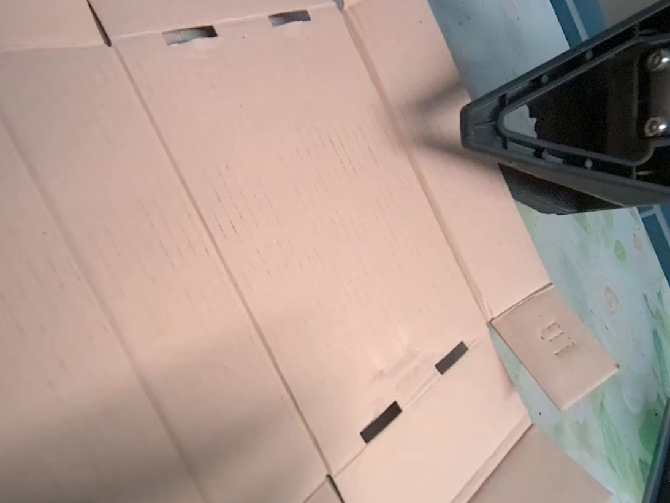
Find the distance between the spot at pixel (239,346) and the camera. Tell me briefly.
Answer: Estimated at 0.126 m.
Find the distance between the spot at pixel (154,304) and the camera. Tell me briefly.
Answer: Estimated at 0.114 m.
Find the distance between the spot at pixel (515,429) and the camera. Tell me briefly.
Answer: Estimated at 0.207 m.
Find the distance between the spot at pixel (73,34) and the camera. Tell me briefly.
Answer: Estimated at 0.128 m.
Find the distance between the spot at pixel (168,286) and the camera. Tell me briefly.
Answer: Estimated at 0.118 m.
